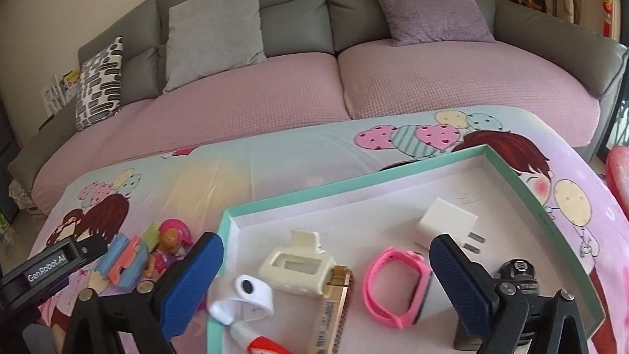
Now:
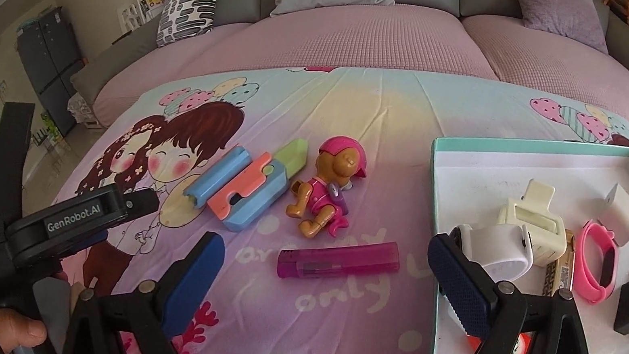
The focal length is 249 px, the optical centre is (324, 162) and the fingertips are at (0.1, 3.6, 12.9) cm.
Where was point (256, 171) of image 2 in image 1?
[131, 250]
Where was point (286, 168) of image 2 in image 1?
[147, 245]
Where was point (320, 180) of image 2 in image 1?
[160, 252]
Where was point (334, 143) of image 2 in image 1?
[164, 225]
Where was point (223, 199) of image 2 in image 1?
[115, 271]
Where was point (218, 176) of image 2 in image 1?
[110, 256]
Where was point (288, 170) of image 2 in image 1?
[149, 247]
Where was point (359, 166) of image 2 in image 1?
[180, 239]
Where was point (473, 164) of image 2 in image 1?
[268, 220]
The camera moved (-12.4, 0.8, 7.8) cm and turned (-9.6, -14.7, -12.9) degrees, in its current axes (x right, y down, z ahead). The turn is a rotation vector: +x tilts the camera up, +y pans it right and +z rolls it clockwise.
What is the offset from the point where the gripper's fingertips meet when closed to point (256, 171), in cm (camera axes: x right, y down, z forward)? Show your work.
Match in image 1: (131, 250)
Lens distortion: too large to triangulate
Depth: about 20.3 cm
Right of the camera = (x - centre x) * depth / focal length = (256 - 324) * 20.3 / 249 = -5.5 cm
Down from the camera = (y - centre y) * depth / focal length = (171 - 162) * 20.3 / 249 = 0.7 cm
From the fingertips = (right, down, depth) - fingertips = (-5.5, 0.7, 20.3) - (0.1, 3.6, 12.9) = (-5.6, -2.9, 7.4) cm
Between the fingers? no
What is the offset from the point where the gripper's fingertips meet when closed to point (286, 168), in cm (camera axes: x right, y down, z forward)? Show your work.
Match in image 1: (147, 245)
Lens distortion: too large to triangulate
Depth: about 20.3 cm
Right of the camera = (x - centre x) * depth / focal length = (286 - 324) * 20.3 / 249 = -3.1 cm
Down from the camera = (y - centre y) * depth / focal length = (168 - 162) * 20.3 / 249 = 0.5 cm
From the fingertips = (right, down, depth) - fingertips = (-3.1, 0.5, 20.3) - (0.1, 3.6, 12.9) = (-3.2, -3.1, 7.4) cm
Between the fingers? no
